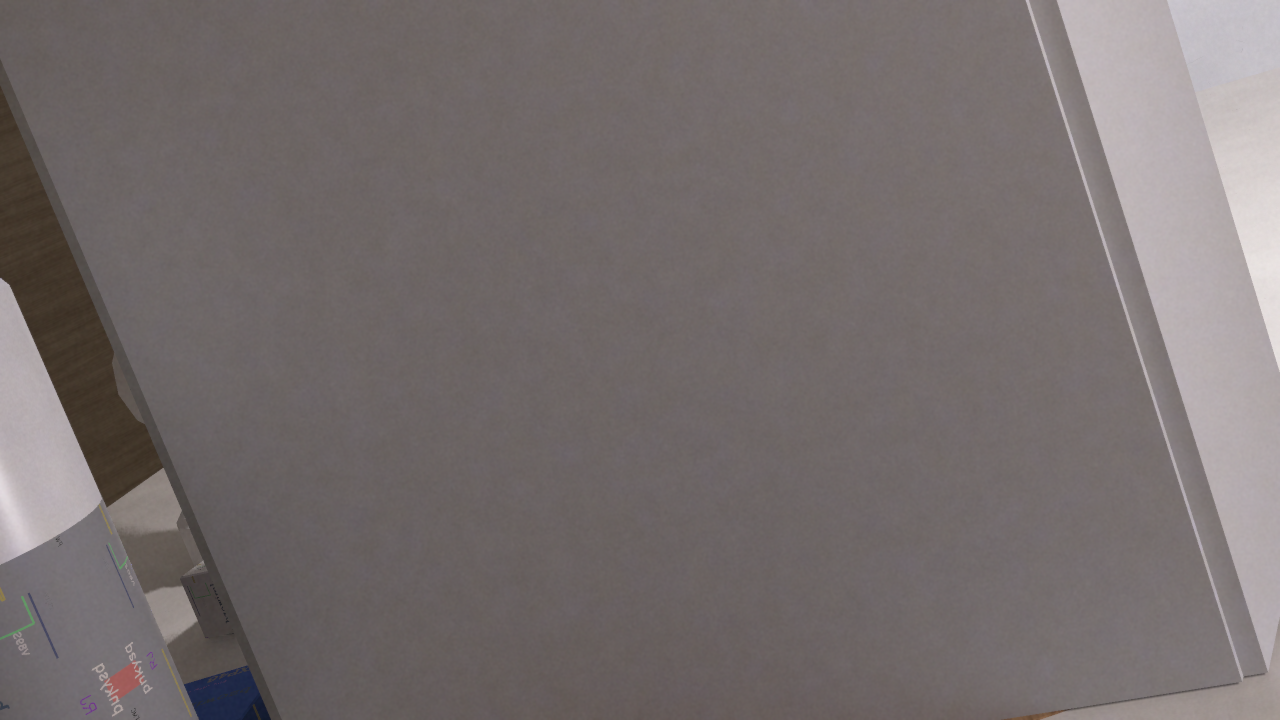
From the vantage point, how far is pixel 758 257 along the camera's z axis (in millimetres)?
645

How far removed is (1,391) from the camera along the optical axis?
0.669 m

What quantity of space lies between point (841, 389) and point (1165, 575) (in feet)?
0.368

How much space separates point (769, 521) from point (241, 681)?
0.318 m

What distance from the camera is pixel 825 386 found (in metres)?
0.651

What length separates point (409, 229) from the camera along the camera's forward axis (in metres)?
0.686

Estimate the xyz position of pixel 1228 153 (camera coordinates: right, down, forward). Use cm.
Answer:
(37.5, -13.2, 133.7)

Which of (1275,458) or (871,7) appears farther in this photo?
(1275,458)

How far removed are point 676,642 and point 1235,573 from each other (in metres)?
0.185

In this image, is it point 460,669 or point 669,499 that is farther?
point 460,669

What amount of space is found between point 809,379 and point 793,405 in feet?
0.035

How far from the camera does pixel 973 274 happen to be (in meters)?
0.622

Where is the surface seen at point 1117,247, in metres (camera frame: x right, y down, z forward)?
(0.138, -0.033, 0.607)

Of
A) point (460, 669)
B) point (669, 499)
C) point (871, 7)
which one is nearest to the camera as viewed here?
point (871, 7)

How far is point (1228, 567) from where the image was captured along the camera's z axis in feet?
2.057

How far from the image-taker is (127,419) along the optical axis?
4.122 meters

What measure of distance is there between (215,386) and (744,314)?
0.659 ft

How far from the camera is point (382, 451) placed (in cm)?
71.9

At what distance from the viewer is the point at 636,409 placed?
678mm

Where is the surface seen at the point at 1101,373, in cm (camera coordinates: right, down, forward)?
(13.6, 0.4, 61.8)

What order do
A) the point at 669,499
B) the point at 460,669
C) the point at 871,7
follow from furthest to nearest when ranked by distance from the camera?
the point at 460,669 → the point at 669,499 → the point at 871,7

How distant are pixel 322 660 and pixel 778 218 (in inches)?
9.83

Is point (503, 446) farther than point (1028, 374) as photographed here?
Yes
